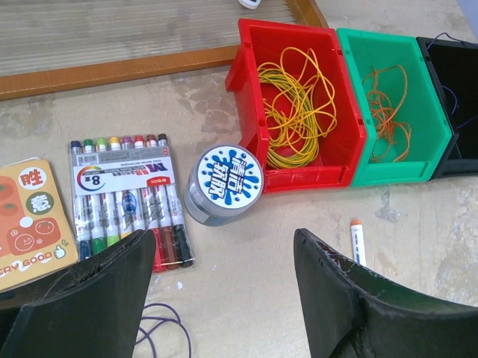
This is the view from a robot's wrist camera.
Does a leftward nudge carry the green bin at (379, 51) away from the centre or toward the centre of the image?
toward the centre
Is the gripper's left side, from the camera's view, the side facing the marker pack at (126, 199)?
yes
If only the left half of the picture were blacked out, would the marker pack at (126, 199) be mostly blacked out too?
yes
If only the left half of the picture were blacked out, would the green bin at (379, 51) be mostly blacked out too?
no
